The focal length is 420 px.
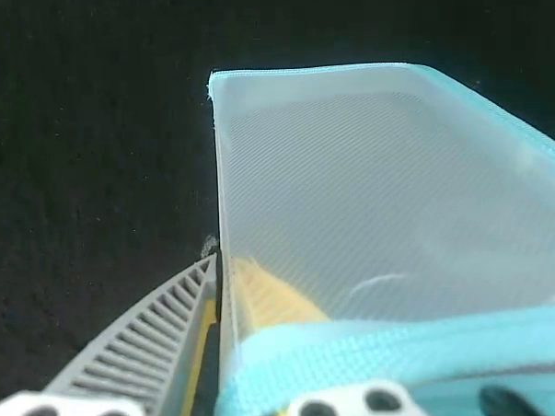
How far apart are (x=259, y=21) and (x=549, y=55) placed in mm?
177

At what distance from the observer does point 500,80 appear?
25.7cm

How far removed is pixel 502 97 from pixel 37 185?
0.288 m

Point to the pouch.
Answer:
[376, 204]

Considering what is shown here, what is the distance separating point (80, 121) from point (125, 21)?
65mm

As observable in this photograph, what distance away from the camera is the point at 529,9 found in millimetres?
254

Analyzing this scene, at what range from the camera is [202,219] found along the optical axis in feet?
0.854

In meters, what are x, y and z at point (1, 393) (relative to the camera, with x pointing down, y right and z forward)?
(0.123, -0.183, 0.271)

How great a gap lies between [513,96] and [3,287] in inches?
13.30

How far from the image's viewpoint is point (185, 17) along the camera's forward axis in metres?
0.244

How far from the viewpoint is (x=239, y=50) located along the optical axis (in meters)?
0.247

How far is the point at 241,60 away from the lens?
0.248 meters

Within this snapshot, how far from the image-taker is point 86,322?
267 millimetres

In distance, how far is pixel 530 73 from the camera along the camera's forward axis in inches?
10.14

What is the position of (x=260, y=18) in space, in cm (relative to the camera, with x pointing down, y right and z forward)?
(-11.1, -1.0, 24.6)
